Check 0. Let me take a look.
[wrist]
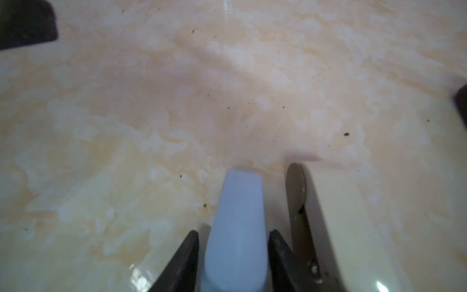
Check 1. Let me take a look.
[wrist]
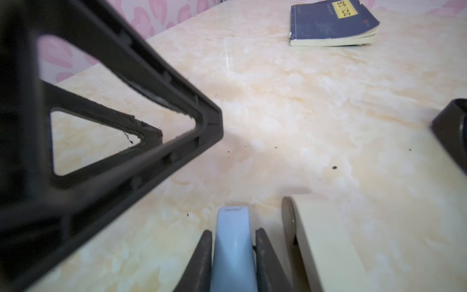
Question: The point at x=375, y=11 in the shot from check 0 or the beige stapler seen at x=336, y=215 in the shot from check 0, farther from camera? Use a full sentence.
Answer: Between the point at x=375, y=11 in the shot from check 0 and the beige stapler seen at x=336, y=215 in the shot from check 0, the more distant from the lens is the point at x=375, y=11 in the shot from check 0.

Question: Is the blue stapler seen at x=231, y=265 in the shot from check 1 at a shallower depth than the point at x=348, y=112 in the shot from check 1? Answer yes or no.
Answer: Yes.

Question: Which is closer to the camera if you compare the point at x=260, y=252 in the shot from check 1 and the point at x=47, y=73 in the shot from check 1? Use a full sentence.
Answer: Weighing the point at x=260, y=252 in the shot from check 1 against the point at x=47, y=73 in the shot from check 1 for camera distance, the nearer is the point at x=260, y=252 in the shot from check 1.

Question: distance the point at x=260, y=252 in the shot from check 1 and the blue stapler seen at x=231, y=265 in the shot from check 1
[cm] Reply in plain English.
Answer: Straight-line distance, the point at x=260, y=252 in the shot from check 1 to the blue stapler seen at x=231, y=265 in the shot from check 1: 1.6 cm.

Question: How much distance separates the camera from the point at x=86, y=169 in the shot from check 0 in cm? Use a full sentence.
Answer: The point at x=86, y=169 in the shot from check 0 sits 11.7 cm from the camera.

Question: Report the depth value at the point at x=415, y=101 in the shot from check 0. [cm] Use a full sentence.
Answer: The range from the camera to the point at x=415, y=101 in the shot from check 0 is 14.5 cm.

